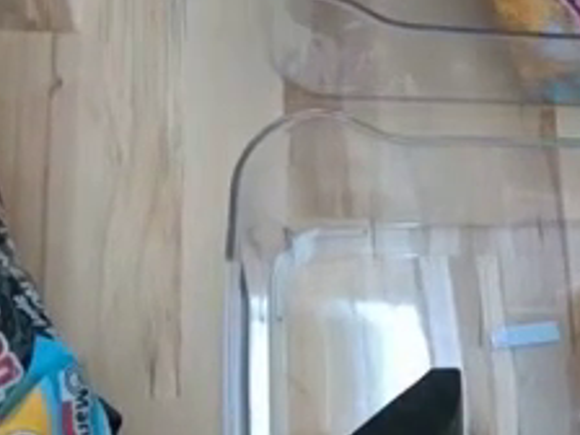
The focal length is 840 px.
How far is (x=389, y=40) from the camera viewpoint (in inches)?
16.41

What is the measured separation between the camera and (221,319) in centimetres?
37.3

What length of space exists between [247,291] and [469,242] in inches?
4.08

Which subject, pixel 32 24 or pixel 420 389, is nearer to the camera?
pixel 420 389

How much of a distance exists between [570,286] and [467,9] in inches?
5.95

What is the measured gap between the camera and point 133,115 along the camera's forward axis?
1.314ft

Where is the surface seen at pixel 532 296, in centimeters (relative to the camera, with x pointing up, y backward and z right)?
(-3.7, -37.8, 11.3)

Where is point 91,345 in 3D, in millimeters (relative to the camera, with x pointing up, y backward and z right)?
(-53, -369, -78)

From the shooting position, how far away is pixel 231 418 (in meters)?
0.360

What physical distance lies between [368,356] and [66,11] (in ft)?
0.678

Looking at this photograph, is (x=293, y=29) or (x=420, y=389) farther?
(x=293, y=29)

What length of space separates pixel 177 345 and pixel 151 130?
98 millimetres

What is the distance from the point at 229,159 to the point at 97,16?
89 millimetres

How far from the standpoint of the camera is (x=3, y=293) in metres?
0.340

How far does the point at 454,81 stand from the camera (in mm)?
411

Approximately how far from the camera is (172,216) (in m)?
0.387

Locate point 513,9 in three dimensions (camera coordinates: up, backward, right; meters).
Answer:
(0.097, -0.381, 0.103)

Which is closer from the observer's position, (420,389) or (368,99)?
(420,389)

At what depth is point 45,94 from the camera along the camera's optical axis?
1.319 feet

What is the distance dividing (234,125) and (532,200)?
143 millimetres

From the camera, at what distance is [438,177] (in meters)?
0.396
